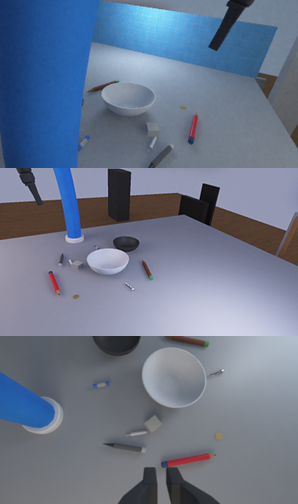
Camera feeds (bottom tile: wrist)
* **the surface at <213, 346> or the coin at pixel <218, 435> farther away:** the surface at <213, 346>
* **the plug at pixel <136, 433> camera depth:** 397 millimetres
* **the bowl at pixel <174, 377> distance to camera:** 450 millimetres
